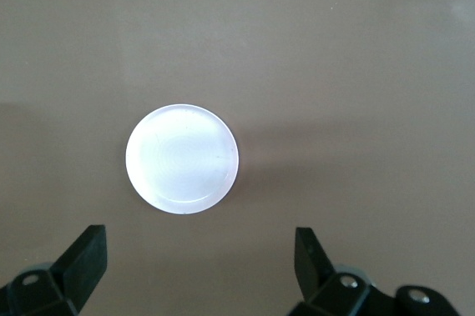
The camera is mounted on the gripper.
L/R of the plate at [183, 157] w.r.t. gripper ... left
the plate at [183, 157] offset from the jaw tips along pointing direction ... 379mm
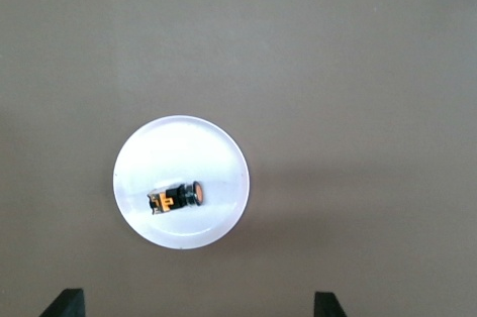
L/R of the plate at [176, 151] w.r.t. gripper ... left
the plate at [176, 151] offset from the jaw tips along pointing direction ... 385mm
